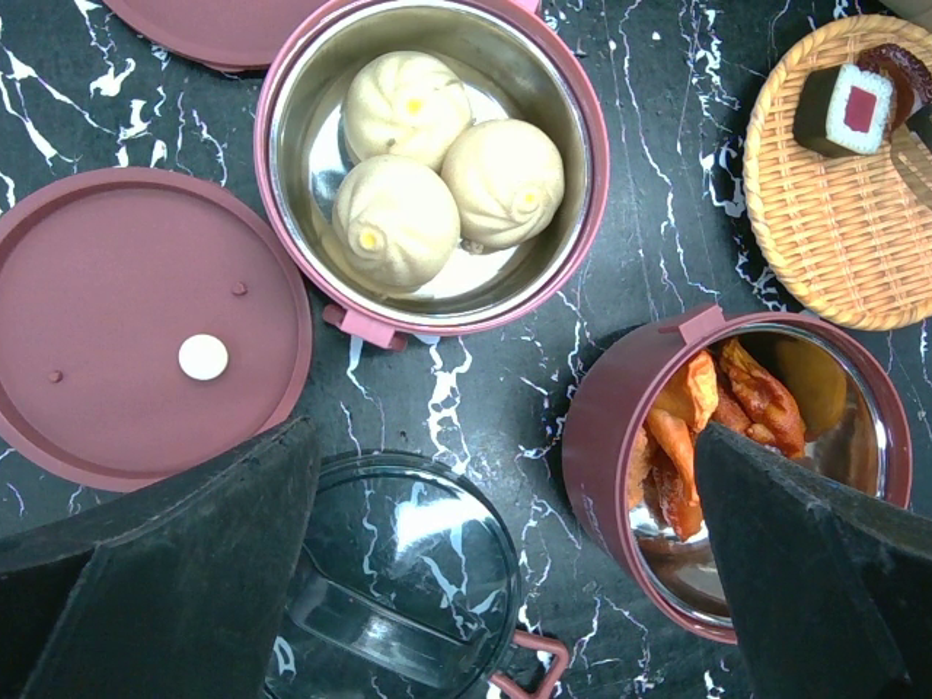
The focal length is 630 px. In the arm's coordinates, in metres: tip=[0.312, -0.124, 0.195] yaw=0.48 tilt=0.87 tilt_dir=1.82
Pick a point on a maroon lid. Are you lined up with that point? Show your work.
Maroon lid: pixel (223, 32)
Going straight down, the gripper lands at: (416, 375)
Gap right in the picture ≈ -0.089 m
Gap up in the picture ≈ 0.159 m
Picture right, in the arm's axes = (cos(yaw), sin(yaw)) = (cos(0.48), sin(0.48)) = (0.887, 0.462)
Picture up, in the arm's axes = (-sin(yaw), cos(yaw)) = (-0.462, 0.887)
Move = gap right × picture right + gap up × picture up = -0.089 × (0.887, 0.462) + 0.159 × (-0.462, 0.887) = (-0.152, 0.100) m
New position = tip + move = (0.312, -0.124) + (-0.152, 0.100) = (0.160, -0.024) m
Distance to move = √((-0.152)² + 0.100²) = 0.182 m
Lined up (within 0.02 m)? 0.182 ≥ 0.02, so no
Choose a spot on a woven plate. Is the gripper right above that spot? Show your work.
Woven plate: pixel (871, 258)
Going straight down, the gripper lands at: (416, 375)
Gap right in the picture ≈ 0.267 m
Gap up in the picture ≈ 0.067 m
Picture right, in the arm's axes = (cos(yaw), sin(yaw)) = (cos(0.48), sin(0.48)) = (0.887, 0.462)
Picture up, in the arm's axes = (-sin(yaw), cos(yaw)) = (-0.462, 0.887)
Move = gap right × picture right + gap up × picture up = 0.267 × (0.887, 0.462) + 0.067 × (-0.462, 0.887) = (0.206, 0.183) m
New position = tip + move = (0.312, -0.124) + (0.206, 0.183) = (0.518, 0.059) m
Distance to move = √(0.206² + 0.183²) = 0.276 m
Lined up (within 0.02 m)? 0.276 ≥ 0.02, so no
